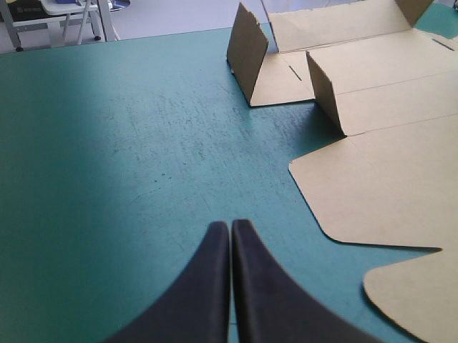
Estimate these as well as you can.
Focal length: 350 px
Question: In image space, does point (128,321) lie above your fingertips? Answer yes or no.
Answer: No.

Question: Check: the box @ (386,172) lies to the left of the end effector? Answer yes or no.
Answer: No

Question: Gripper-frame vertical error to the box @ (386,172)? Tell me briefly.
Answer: Move 9.6 centimeters down.

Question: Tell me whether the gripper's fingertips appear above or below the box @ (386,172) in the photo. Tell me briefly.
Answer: In the photo, the gripper's fingertips are below the box @ (386,172).

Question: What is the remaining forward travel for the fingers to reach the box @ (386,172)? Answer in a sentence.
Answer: To be level with the box @ (386,172), the gripper must still advance 27.9 centimeters.

